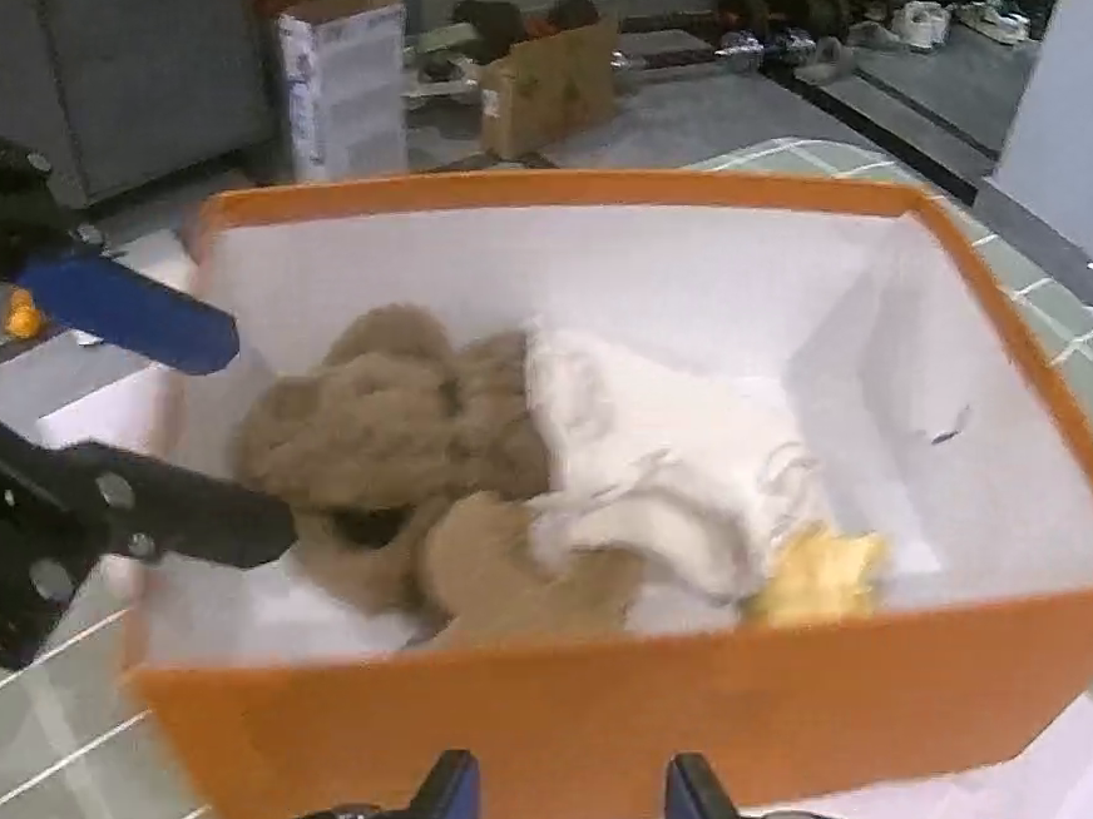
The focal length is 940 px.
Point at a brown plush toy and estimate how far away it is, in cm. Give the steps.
Position in the image: (481, 570)
Opposite edges: (420, 573), (640, 556)
Apparent size = sqrt((640 - 420)^2 + (573 - 556)^2) = 221 px
Physical size ≈ 7.5 cm
Depth = focal length * physical size / apparent size = 940 * 7.5 / 221 = 31.9 cm
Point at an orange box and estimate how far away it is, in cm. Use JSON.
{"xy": [857, 298], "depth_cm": 39.4}
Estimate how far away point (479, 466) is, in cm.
34.2
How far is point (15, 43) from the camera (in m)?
1.177
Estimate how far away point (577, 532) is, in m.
0.311
